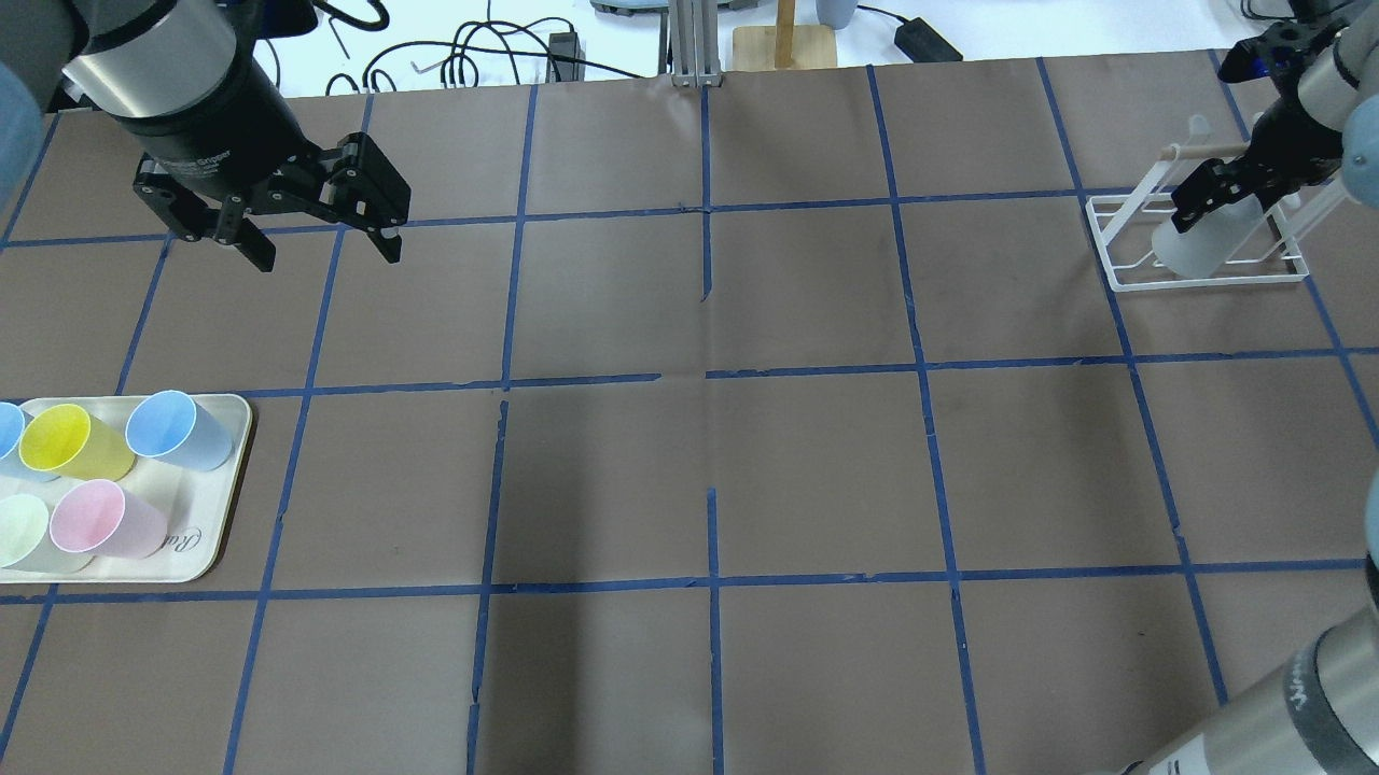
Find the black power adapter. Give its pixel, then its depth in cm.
(917, 39), 116.4 cm
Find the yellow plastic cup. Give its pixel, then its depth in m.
(61, 437), 0.843 m
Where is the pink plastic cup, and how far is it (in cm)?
(98, 518), 81.0 cm
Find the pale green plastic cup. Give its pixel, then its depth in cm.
(25, 534), 80.1 cm
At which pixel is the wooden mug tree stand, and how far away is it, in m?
(784, 44), 1.142 m
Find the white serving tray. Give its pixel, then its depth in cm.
(196, 508), 84.1 cm
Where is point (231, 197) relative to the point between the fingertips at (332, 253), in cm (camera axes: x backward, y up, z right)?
9.1, 1.7, -1.6
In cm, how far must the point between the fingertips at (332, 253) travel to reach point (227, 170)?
13.6
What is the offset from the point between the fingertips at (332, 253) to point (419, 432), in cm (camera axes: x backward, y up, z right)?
-33.6, -14.8, -6.0
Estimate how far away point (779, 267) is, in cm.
93.9
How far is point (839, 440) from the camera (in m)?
0.841
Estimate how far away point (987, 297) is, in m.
0.905
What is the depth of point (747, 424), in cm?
85.6
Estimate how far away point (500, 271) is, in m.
0.958
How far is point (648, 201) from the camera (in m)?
0.992
